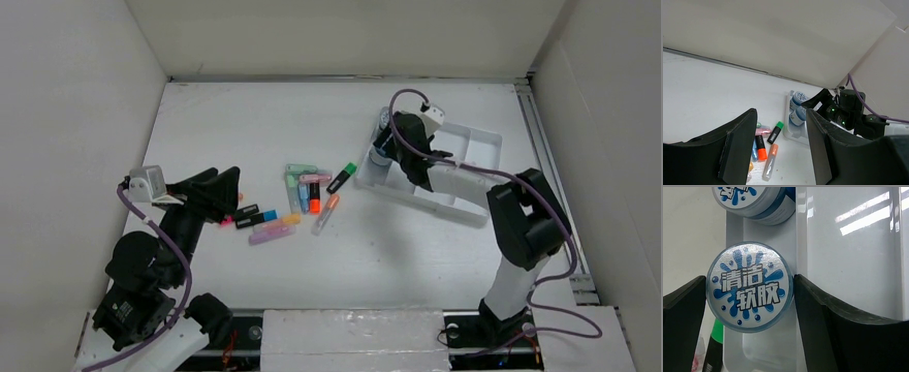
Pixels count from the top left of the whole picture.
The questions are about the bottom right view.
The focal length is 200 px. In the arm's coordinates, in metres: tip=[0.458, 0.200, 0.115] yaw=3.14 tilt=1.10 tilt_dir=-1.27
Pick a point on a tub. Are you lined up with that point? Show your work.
Tub: at (749, 287)
Going straight down, the gripper lands at: (750, 279)
Offset right in the image ≈ 0.010 m
Offset up in the image ≈ -0.005 m
Image right, in the arm's axes = (cos(yaw), sin(yaw)) = (cos(3.14), sin(3.14)) = (-1.000, 0.002)
Image up, in the arm's axes = (-sin(yaw), cos(yaw)) = (-0.002, -1.000)
Move = offset right · image right + offset up · image up = 0.010 · (-1.000, 0.002) + (-0.005) · (-0.002, -1.000) = (-0.010, 0.005) m
New position = tip + move = (0.458, 0.200) + (-0.010, 0.005) = (0.448, 0.205) m
Length of the move = √((-0.010)² + 0.005²) = 0.011 m
Lined up (within 0.02 m)? 0.011 < 0.02, so yes
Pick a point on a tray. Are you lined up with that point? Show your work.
Tray: at (848, 231)
Going straight down, the gripper lands at: (750, 279)
Offset right in the image ≈ 0.062 m
Offset up in the image ≈ 0.045 m
Image right, in the arm's axes = (cos(yaw), sin(yaw)) = (cos(3.14), sin(3.14)) = (-1.000, 0.002)
Image up, in the arm's axes = (-sin(yaw), cos(yaw)) = (-0.002, -1.000)
Move = offset right · image right + offset up · image up = 0.062 · (-1.000, 0.002) + 0.045 · (-0.002, -1.000) = (-0.062, -0.045) m
New position = tip + move = (0.458, 0.200) + (-0.062, -0.045) = (0.396, 0.155) m
Length of the move = √((-0.062)² + (-0.045)²) = 0.077 m
Lined up (within 0.02 m)? 0.077 ≥ 0.02, so no
